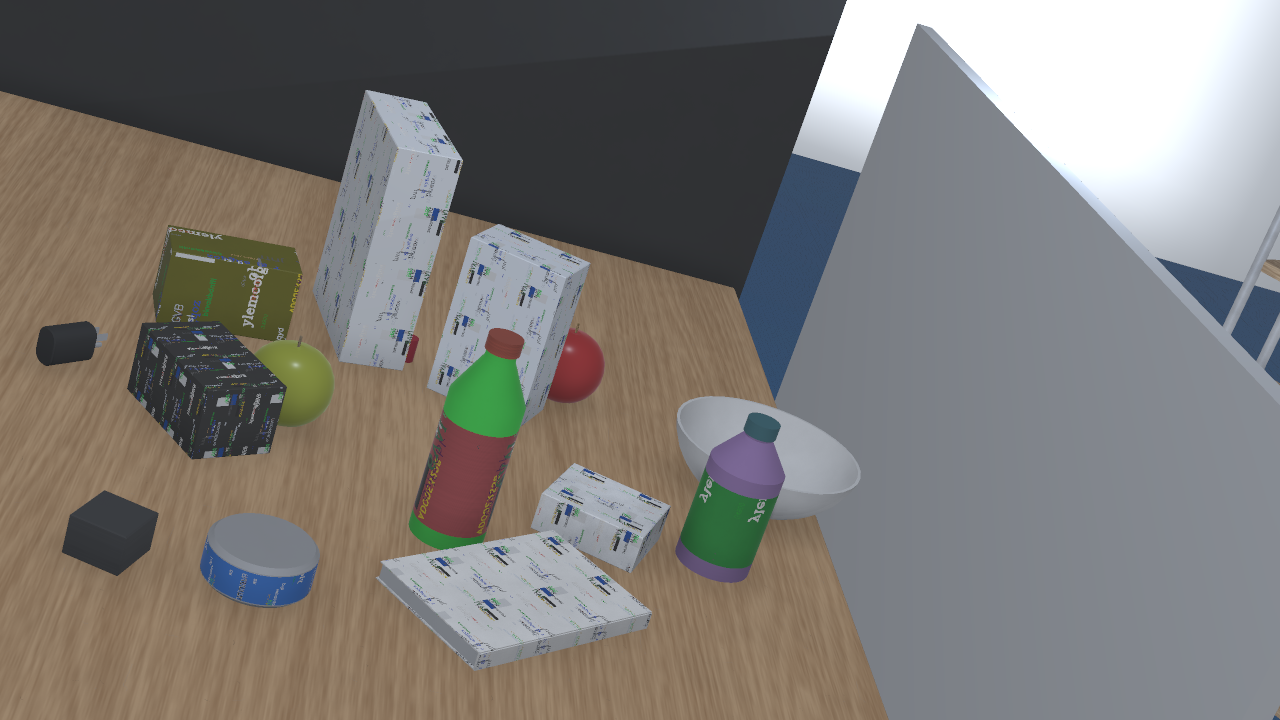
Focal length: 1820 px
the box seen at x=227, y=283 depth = 1.73 m
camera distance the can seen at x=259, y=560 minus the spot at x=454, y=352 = -0.43 m
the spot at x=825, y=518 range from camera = 2.12 m
